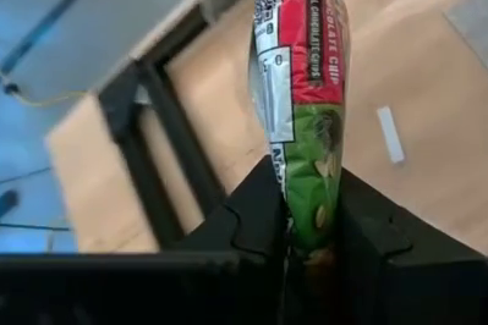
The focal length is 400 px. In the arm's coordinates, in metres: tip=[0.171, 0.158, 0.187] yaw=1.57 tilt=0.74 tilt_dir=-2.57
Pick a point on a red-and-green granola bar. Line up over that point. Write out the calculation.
Red-and-green granola bar: pixel (299, 86)
Where the gripper would land: (405, 198)
Gap right in the image ≈ 0.013 m, after correcting for the viewing angle (in raw pixels, the point is left of the landing spot)
Gap up in the image ≈ 0.015 m
Image right, in the arm's axes = (cos(yaw), sin(yaw)) = (cos(1.57), sin(1.57)) = (0.001, 1.000)
Image up, in the arm's axes = (-sin(yaw), cos(yaw)) = (-1.000, 0.001)
Move = gap right × image right + gap up × image up = 0.013 × (0.001, 1.000) + 0.015 × (-1.000, 0.001) = (-0.015, 0.013) m
New position = tip + move = (0.171, 0.158) + (-0.015, 0.013) = (0.156, 0.171) m
Distance to move = √((-0.015)² + 0.013²) = 0.01985 m
Already lined up (within 0.02 m)? 0.01985 < 0.02, so yes
